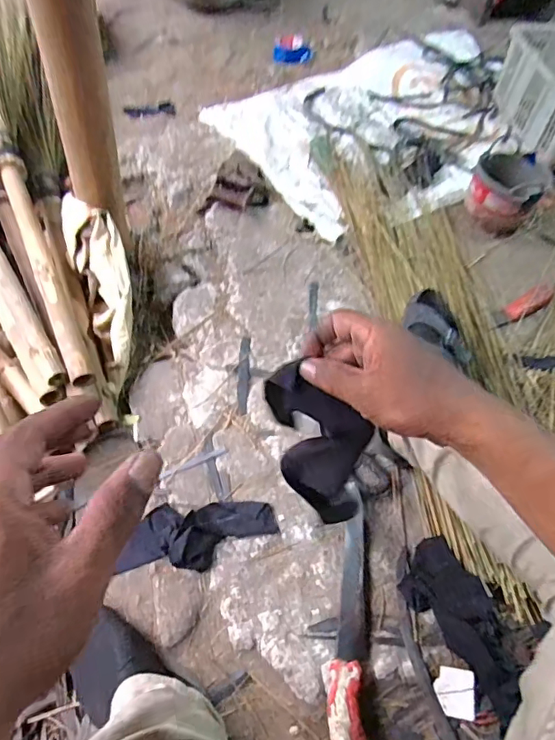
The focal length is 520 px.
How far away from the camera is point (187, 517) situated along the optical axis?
27.83 inches

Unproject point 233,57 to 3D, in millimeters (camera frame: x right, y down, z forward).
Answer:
(-114, -804, 1344)

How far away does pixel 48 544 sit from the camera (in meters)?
0.23

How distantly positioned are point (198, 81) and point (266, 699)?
1297mm

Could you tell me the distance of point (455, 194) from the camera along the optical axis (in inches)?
42.93

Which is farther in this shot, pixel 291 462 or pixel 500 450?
pixel 291 462

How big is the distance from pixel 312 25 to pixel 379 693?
1.57 m

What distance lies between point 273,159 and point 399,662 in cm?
92.6

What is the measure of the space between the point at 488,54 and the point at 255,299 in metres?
0.97

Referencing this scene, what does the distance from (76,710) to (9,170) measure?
86.7 centimetres

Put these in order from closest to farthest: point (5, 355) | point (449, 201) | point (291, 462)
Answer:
point (291, 462) < point (5, 355) < point (449, 201)

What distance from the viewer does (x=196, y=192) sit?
41.75 inches

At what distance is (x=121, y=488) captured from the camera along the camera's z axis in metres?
0.25

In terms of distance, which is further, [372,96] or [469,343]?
[372,96]

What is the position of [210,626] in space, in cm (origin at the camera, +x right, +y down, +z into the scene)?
(-8.6, 32.9, 67.1)

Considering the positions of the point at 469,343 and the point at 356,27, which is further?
the point at 356,27

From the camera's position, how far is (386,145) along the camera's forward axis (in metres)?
1.16

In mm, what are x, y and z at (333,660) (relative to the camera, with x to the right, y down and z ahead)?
(68, 354, 638)

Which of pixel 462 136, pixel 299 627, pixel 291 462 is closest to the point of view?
pixel 291 462

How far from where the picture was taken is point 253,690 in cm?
64.5

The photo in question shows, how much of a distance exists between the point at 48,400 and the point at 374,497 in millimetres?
498

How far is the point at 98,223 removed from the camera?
33.34 inches

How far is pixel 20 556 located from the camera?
0.22 metres
